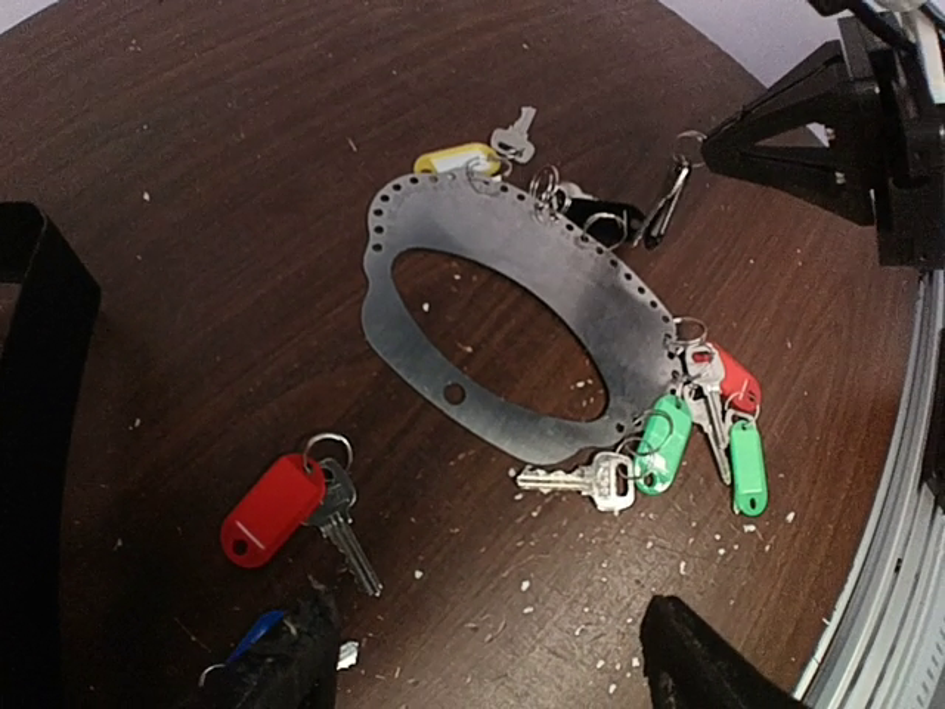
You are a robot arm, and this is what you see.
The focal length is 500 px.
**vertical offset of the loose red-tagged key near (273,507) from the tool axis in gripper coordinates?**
26 mm down

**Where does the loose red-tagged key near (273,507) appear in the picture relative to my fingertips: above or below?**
Above

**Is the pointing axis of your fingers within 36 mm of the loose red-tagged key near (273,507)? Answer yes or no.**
No

